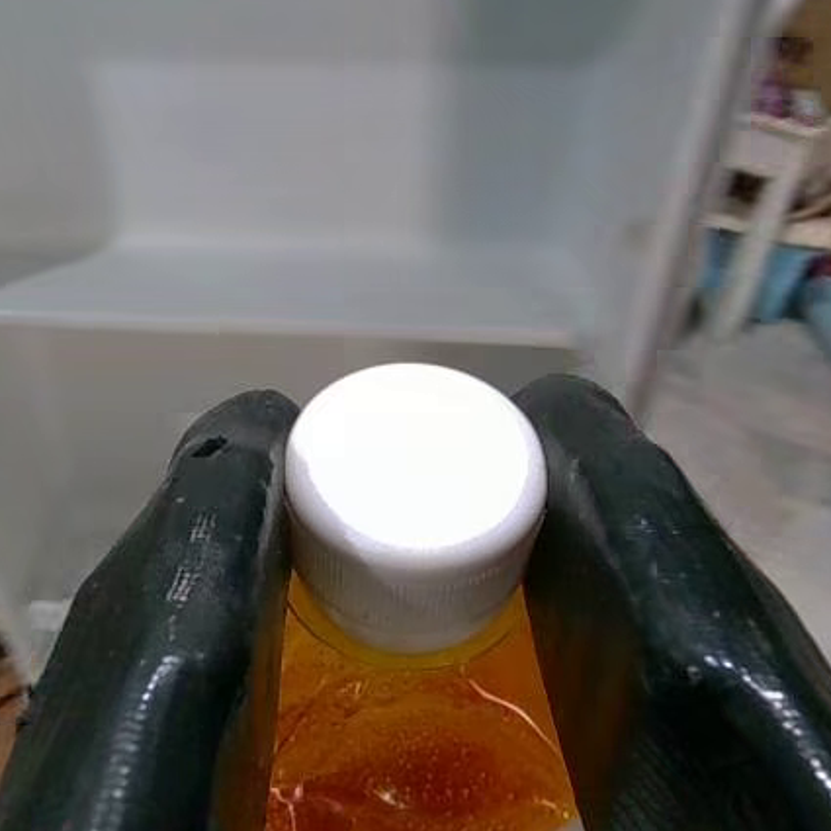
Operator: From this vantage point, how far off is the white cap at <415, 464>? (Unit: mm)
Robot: approx. 78 millimetres
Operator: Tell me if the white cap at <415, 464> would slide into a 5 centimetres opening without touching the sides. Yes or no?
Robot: yes
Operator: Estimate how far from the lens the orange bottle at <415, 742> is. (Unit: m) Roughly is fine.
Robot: approx. 0.10 metres
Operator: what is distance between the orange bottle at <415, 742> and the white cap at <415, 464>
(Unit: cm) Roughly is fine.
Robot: approx. 4 centimetres
